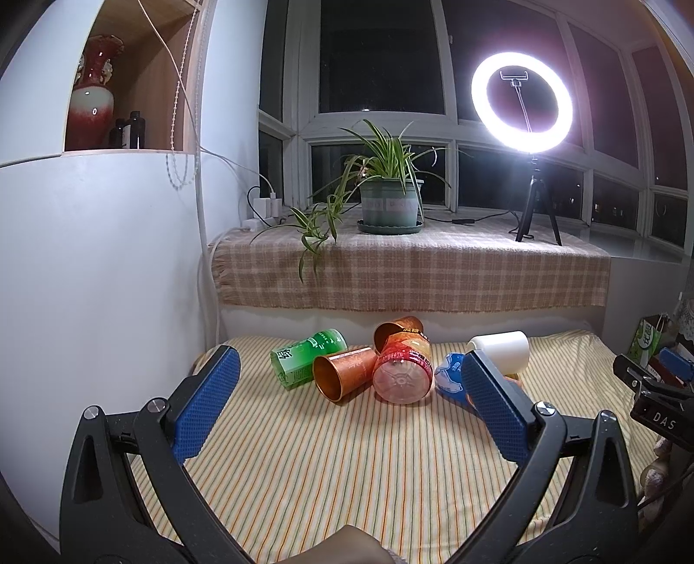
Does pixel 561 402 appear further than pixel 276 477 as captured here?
Yes

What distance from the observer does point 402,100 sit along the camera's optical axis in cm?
102.2

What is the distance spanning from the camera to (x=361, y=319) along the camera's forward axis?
1.709 feet

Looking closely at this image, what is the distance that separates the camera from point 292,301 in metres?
0.521

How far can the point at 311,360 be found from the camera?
389mm

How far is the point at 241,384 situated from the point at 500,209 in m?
1.298

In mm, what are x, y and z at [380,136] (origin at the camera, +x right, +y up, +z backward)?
(71, 301, -524)

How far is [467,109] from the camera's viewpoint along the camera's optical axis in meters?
0.994

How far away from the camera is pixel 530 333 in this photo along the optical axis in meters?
0.491

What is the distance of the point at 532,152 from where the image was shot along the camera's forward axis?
457 millimetres

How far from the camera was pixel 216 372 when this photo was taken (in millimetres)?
85

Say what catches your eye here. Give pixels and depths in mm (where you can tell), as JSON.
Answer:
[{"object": "tripod", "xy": [523, 104], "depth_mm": 428}, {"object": "white cabinet wall", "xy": [100, 260]}, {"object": "red-orange cup", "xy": [404, 373], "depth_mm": 331}, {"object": "checked-cloth sill", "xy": [412, 269], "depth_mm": 478}, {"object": "potted plant", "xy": [391, 204], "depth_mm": 540}, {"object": "striped cloth", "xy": [347, 469], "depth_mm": 250}]

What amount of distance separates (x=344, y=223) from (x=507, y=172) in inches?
38.06

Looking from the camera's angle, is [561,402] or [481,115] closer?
[561,402]

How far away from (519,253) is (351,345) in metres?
0.389

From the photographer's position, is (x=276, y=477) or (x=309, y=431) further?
(x=309, y=431)

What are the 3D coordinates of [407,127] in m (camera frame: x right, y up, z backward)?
(0.258, 0.647, -1.027)

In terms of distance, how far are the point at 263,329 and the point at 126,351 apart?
304 mm
